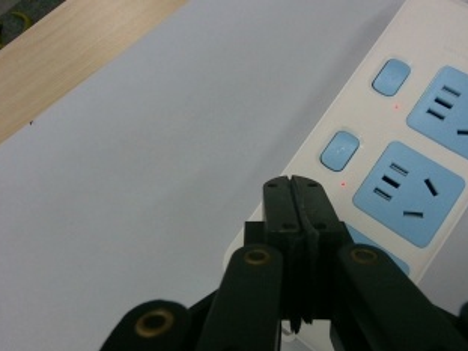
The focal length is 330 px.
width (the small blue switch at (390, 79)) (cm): 1.2
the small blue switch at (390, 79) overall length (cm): 1.9
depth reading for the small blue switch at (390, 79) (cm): 14.8
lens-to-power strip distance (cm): 14.0
